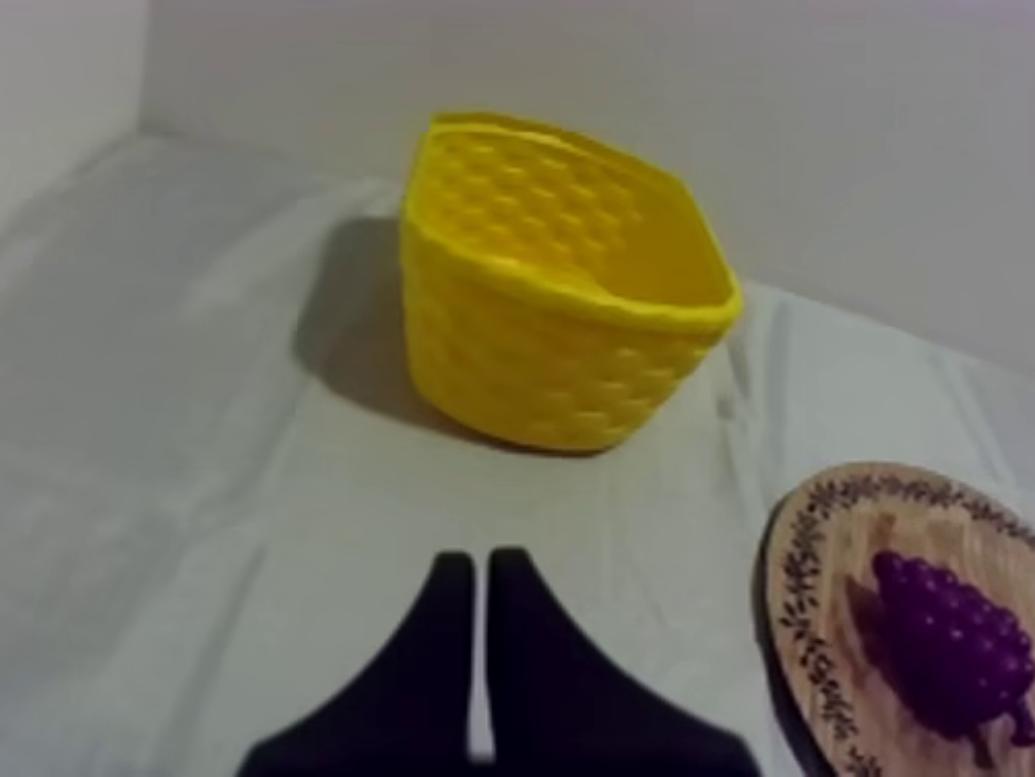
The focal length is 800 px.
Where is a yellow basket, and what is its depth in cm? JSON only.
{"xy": [575, 298], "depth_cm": 37.7}
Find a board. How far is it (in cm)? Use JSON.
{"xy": [864, 509], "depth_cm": 46.7}
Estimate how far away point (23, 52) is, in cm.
47.7
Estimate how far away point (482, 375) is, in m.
0.42
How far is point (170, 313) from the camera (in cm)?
48.2
